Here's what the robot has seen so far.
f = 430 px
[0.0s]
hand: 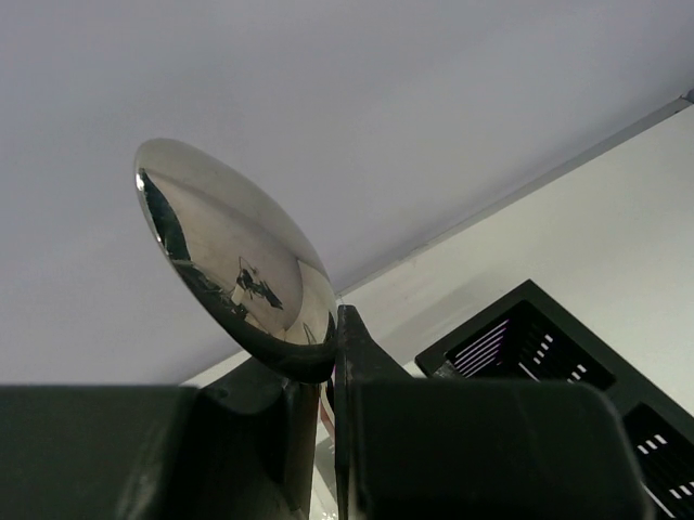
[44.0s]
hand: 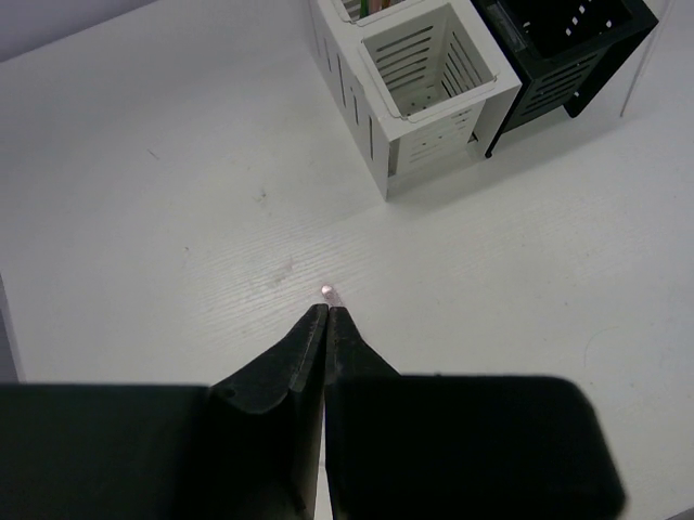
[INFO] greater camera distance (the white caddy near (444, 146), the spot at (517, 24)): white caddy near (444, 146)
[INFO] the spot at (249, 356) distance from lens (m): 0.41
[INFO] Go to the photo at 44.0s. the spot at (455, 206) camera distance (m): 0.42
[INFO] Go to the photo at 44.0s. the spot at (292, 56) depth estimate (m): 0.47
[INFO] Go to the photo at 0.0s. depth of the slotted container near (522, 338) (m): 0.33
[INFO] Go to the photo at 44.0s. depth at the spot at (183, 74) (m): 0.48
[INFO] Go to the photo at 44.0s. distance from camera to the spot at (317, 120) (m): 0.45
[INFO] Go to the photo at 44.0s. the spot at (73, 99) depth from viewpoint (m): 0.48
